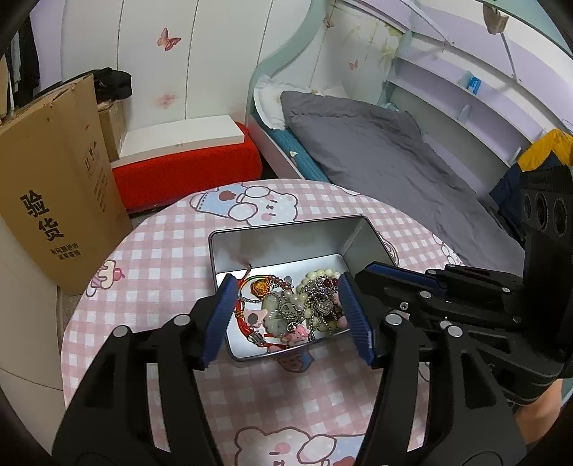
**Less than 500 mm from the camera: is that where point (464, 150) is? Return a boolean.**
false

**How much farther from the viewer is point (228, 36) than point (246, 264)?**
619 mm

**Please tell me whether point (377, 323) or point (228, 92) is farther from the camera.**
point (228, 92)

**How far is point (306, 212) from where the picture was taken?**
281 mm

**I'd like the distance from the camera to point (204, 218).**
243 mm

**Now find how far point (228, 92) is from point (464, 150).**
1576 mm

